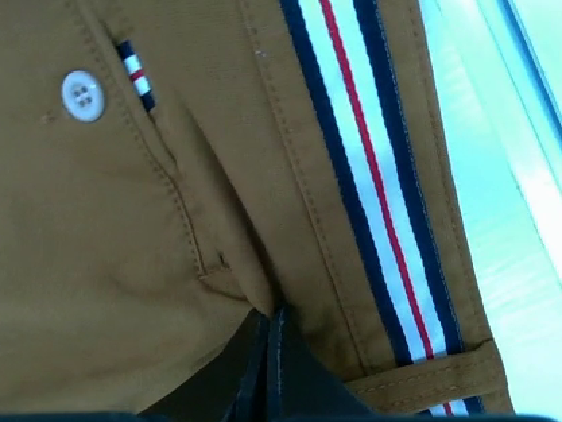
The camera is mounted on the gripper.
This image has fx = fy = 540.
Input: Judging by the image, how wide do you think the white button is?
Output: 1.4 cm
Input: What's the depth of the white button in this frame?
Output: 14.8 cm
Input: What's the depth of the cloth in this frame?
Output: 16.2 cm
